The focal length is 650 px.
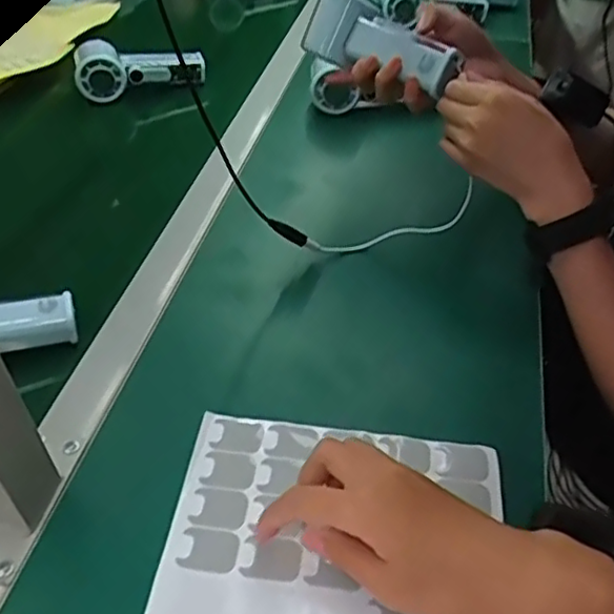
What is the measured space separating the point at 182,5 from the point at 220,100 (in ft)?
2.601

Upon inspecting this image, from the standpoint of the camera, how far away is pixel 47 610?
0.358 metres

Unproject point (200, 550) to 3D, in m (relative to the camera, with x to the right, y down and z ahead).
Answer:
(-0.062, 0.141, 0.379)

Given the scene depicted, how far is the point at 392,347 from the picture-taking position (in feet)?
1.661

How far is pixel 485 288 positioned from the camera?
0.525 metres

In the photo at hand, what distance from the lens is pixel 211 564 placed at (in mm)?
374

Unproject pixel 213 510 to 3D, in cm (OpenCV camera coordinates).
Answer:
(-5.7, 12.4, 39.7)

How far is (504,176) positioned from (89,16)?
680 mm

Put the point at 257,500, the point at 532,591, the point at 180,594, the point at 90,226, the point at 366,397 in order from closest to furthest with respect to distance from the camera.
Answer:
the point at 532,591 → the point at 180,594 → the point at 257,500 → the point at 366,397 → the point at 90,226

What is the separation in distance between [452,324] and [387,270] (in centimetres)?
7.5

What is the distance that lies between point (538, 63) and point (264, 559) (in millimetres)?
1205

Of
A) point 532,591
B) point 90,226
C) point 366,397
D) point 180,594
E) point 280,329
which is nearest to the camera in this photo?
point 532,591

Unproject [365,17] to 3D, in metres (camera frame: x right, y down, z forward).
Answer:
(0.049, -0.245, 0.553)

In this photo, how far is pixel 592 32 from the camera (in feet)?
3.612

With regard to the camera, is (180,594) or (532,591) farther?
(180,594)

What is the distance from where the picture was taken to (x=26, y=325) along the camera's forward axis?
0.479 m

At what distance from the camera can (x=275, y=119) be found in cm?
73.8

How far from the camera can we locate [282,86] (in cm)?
74.4

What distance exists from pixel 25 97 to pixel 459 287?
0.568 metres

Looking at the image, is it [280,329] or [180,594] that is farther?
[280,329]

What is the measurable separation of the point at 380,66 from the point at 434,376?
10.07 inches

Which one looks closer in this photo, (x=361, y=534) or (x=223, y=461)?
(x=361, y=534)

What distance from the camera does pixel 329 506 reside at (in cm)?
34.2
